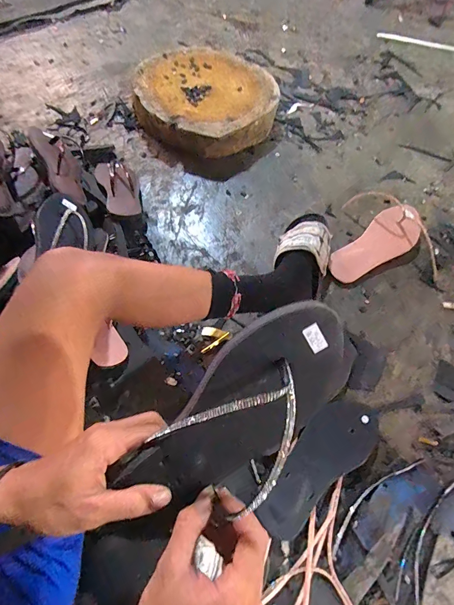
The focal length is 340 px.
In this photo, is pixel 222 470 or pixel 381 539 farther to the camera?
pixel 381 539

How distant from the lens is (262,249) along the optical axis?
73.9 cm

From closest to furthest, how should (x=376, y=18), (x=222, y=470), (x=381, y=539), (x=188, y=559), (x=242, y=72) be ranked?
(x=188, y=559) < (x=222, y=470) < (x=381, y=539) < (x=242, y=72) < (x=376, y=18)

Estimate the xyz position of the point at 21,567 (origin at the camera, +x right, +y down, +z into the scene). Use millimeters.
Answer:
(-200, 258, 335)

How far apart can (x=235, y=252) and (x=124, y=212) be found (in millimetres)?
237

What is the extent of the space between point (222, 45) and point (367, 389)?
112.1 cm

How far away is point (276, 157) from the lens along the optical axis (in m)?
0.858

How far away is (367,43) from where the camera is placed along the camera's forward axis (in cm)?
107.7

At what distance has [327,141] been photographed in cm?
89.5

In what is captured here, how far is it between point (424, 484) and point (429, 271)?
1.346ft

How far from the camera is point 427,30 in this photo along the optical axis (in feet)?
3.653

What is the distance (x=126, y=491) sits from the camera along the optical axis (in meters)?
0.268

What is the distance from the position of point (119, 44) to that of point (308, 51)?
0.573m

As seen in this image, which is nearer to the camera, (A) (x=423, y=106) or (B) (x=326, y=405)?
(B) (x=326, y=405)

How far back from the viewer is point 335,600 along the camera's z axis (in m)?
0.480

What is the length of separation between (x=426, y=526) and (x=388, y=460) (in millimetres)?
100

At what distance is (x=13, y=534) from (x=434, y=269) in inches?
31.66

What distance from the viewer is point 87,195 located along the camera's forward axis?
0.705 m

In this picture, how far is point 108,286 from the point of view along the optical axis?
447mm

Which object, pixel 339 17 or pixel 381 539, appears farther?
pixel 339 17

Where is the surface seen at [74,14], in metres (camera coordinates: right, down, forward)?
(-0.471, -0.887, 1.062)

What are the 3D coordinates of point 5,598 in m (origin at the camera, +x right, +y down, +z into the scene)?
(-0.197, 0.263, 0.306)

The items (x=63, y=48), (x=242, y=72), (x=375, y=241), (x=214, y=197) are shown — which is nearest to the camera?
(x=375, y=241)
